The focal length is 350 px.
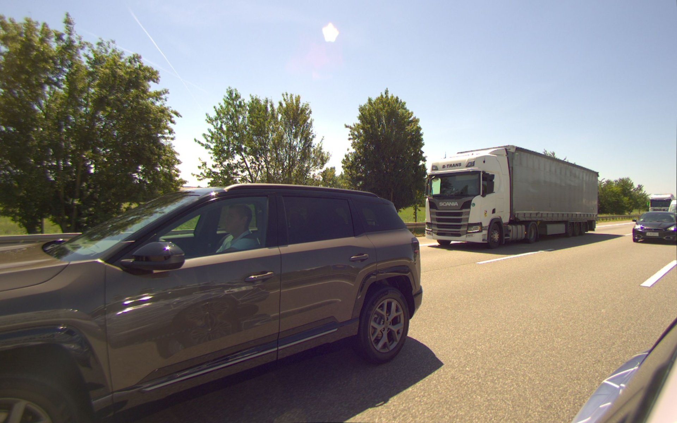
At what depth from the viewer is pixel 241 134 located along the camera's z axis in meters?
19.1

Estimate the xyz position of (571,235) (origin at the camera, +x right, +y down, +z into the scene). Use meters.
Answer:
(13.06, 1.50, 19.27)

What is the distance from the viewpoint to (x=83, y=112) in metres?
13.6

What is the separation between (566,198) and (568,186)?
2.70 feet

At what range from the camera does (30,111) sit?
42.6 ft

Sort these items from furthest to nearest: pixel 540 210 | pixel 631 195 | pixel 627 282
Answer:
pixel 631 195
pixel 540 210
pixel 627 282

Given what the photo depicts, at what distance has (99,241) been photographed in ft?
9.34

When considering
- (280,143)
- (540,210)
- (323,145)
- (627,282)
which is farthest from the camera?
(323,145)

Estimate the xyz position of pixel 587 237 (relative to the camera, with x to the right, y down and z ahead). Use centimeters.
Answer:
(1324, 151, 1826)

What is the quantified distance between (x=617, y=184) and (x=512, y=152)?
227ft

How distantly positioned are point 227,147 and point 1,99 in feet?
29.3

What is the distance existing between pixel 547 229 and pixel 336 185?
58.4 ft

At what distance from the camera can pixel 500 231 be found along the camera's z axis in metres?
13.6

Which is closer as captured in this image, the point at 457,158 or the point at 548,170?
the point at 457,158

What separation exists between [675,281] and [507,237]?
7.38 meters

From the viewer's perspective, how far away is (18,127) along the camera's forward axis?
12.8 m

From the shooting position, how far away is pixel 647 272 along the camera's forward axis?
26.7 ft

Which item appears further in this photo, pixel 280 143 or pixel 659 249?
pixel 280 143

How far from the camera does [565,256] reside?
36.1 feet

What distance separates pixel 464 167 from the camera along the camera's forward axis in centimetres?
1355

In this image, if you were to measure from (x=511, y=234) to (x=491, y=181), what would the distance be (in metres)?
2.99

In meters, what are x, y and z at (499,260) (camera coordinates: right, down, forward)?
(4.68, 1.44, 9.92)

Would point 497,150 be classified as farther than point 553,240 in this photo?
No
